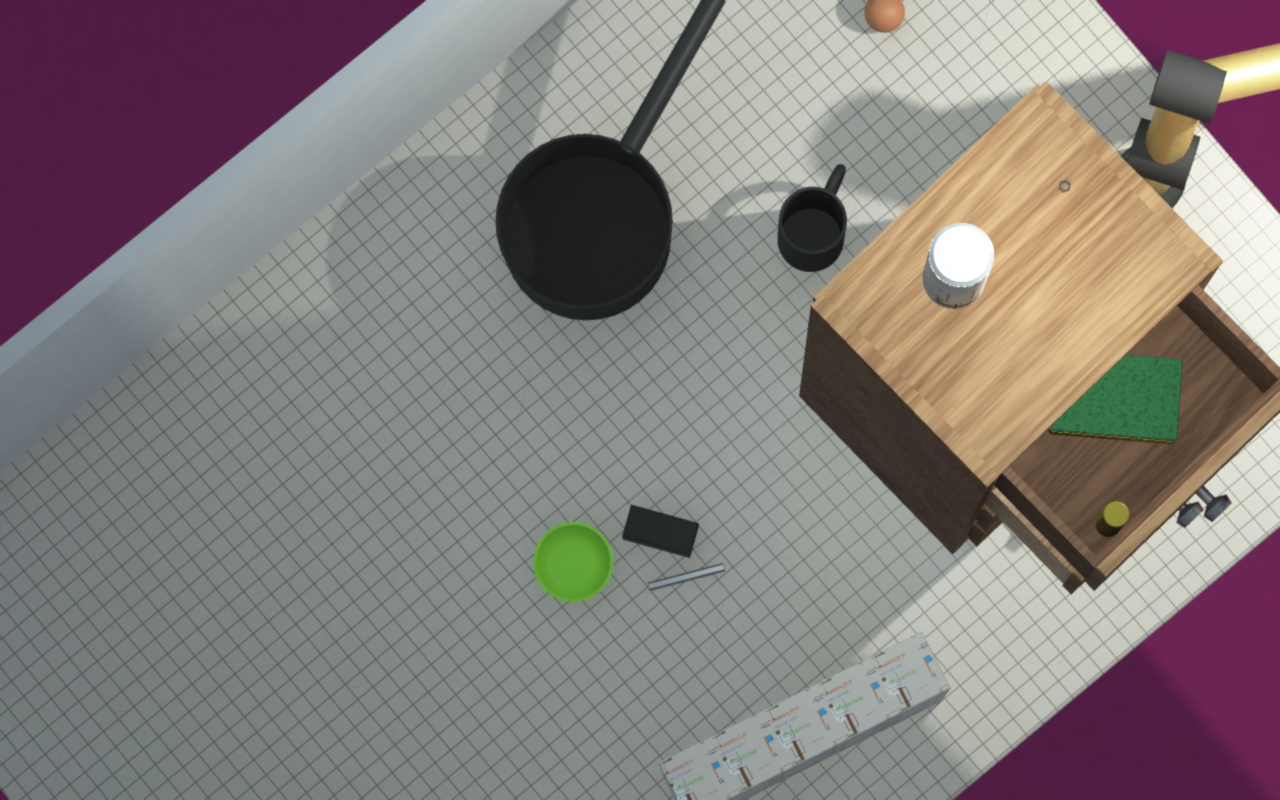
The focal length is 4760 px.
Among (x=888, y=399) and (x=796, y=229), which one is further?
(x=796, y=229)

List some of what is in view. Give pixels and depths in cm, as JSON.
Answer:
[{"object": "mug", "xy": [813, 225], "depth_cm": 464.0}, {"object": "block", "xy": [660, 531], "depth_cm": 457.4}]

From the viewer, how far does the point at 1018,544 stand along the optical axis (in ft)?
15.094

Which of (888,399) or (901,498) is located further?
(901,498)

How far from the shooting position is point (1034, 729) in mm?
4578

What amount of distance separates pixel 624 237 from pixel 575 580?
1.112 feet

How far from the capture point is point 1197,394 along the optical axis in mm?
4156

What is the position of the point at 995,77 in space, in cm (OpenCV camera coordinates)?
(34.8, -31.6, 465.9)

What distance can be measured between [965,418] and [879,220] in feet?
2.170

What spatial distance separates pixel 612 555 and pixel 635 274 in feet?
0.909

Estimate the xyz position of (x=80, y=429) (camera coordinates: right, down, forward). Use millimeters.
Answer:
(-545, 29, 4630)

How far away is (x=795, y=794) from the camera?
15.005 feet

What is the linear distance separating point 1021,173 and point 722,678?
759 mm

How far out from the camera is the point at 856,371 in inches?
162.13

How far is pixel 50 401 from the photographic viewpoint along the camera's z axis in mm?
4515

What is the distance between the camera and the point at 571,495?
4.614 meters

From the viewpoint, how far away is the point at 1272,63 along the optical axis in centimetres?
436.3
